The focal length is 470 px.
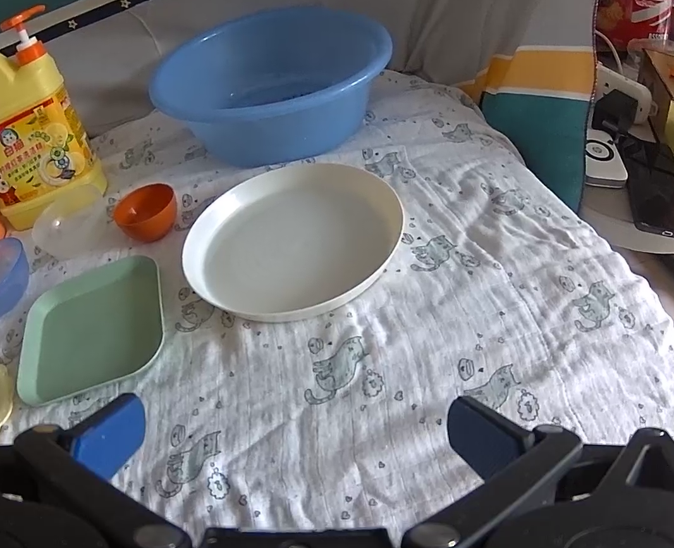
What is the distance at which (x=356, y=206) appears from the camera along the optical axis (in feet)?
1.396

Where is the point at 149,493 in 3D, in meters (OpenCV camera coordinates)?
(-0.117, 0.140, 0.259)

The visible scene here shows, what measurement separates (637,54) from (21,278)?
93.3 cm

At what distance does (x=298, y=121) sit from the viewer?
437 millimetres

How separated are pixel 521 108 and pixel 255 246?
0.361m

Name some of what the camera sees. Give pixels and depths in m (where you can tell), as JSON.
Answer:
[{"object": "small dark-orange bowl", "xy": [147, 211]}, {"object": "clear bowl", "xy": [69, 230]}, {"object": "yellow detergent jug", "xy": [28, 140], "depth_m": 0.437}, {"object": "big white round plate", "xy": [293, 240], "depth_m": 0.408}, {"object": "green square plate", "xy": [91, 328], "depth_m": 0.369}, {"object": "blue basin", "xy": [271, 83], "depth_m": 0.607}]

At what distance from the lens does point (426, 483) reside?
0.244 m

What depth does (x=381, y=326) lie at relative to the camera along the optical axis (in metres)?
0.326

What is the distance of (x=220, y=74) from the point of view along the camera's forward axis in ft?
1.887

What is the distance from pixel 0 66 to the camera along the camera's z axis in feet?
1.263

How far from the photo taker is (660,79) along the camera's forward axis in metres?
0.492

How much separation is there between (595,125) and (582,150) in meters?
0.113

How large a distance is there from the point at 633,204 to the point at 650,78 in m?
0.272

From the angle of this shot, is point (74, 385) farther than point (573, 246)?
No

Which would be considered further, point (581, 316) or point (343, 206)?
point (343, 206)

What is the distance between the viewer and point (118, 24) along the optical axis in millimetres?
541

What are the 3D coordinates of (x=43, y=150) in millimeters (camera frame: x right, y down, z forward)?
(-333, -146, 451)

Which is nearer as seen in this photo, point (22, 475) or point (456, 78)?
point (22, 475)
